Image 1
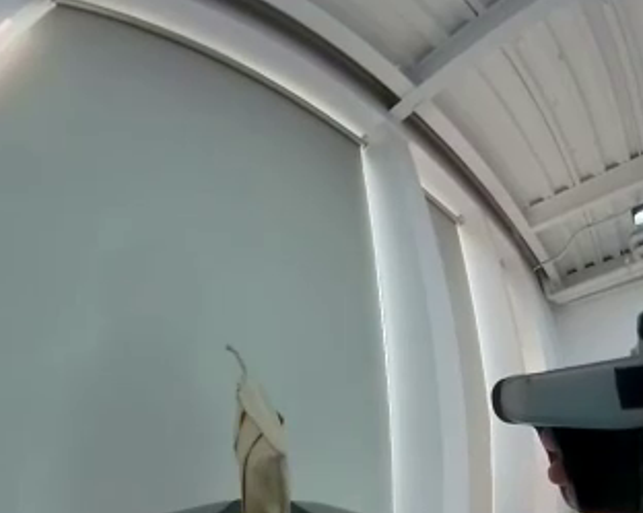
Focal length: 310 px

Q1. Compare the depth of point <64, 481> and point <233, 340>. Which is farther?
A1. point <233, 340>

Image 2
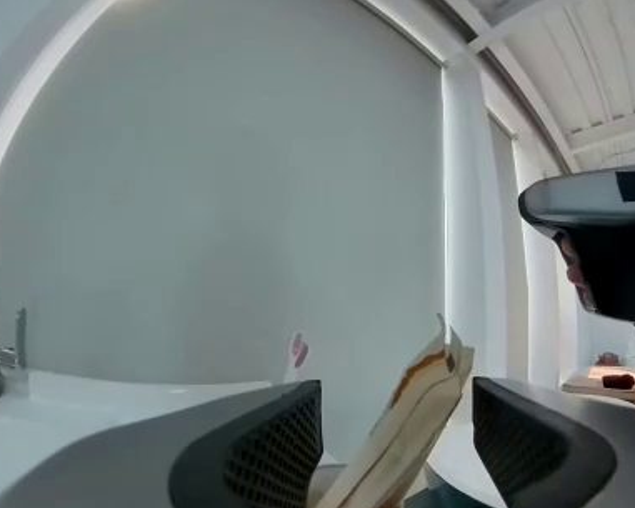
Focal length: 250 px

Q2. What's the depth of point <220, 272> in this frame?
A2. 65.8 cm

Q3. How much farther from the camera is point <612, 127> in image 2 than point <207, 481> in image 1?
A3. 72.5 cm

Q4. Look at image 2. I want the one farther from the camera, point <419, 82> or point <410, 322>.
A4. point <419, 82>

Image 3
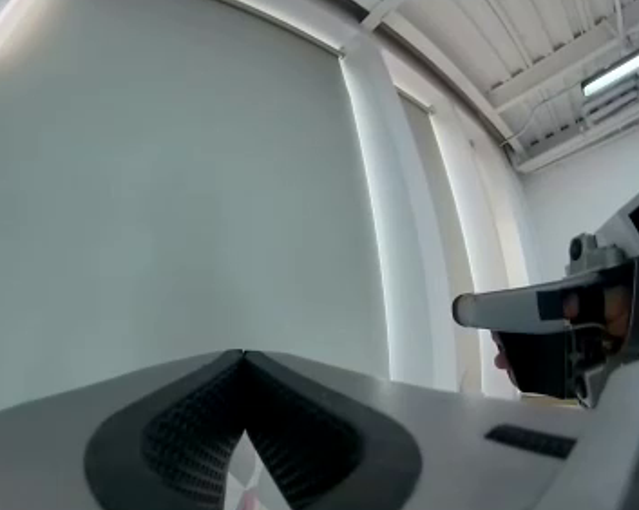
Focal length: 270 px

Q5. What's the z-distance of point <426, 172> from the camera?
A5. 178.2 cm

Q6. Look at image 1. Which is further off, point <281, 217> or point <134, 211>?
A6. point <281, 217>

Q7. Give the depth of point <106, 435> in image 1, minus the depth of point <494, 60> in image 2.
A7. -88.9 cm

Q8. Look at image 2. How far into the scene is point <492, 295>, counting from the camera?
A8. 90.8 cm

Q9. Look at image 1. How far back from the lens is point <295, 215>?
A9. 114.1 cm

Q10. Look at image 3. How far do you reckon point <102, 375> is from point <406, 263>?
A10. 113.9 cm

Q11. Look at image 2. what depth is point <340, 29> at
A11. 97.8 cm

